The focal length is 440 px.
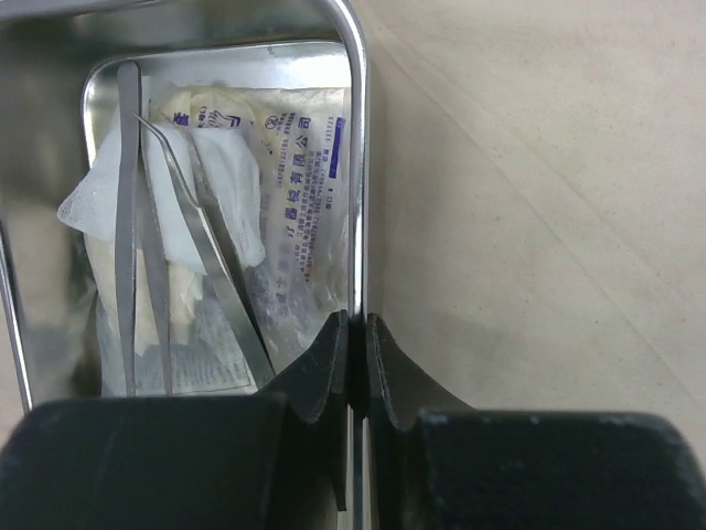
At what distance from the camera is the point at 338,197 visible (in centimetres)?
15.4

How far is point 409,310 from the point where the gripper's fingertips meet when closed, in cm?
3.1

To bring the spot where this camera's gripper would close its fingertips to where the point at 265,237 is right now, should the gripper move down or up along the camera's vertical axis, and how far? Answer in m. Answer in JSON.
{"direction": "up", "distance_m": 0.030}

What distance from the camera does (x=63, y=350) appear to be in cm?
18.5

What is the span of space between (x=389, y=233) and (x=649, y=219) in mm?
88

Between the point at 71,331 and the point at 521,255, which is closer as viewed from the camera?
the point at 521,255

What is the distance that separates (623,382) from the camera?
0.155 metres

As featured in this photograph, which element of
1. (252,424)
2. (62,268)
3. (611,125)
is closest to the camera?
(252,424)

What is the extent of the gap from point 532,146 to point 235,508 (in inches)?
5.79

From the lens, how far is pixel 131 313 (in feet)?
0.564

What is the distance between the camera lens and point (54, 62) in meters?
0.170

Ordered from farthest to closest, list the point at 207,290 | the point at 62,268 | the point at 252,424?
the point at 62,268 > the point at 207,290 > the point at 252,424

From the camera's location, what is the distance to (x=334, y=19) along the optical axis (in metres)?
0.124

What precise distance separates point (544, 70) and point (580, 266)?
0.220ft

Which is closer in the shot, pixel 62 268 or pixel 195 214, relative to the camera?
pixel 195 214

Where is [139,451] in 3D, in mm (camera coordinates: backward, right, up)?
(-31, -16, -13)

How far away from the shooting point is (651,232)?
5.60 inches

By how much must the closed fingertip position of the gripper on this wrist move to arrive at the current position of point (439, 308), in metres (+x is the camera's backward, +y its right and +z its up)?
(-0.019, 0.031, 0.004)

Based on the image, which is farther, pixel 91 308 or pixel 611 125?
pixel 91 308

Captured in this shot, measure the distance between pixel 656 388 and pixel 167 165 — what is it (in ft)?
0.633

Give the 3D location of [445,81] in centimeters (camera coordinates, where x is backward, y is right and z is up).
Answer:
(-15.0, 2.9, 6.6)

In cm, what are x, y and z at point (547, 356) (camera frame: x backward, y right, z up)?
(-16.1, 6.9, -3.1)

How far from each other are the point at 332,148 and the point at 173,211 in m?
0.062

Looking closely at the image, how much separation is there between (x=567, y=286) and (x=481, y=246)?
0.033 meters

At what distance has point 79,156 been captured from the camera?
0.624 feet

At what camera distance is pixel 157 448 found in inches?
1.24

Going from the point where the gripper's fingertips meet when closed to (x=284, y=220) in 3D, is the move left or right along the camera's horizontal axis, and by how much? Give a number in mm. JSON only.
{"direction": "left", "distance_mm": 26}
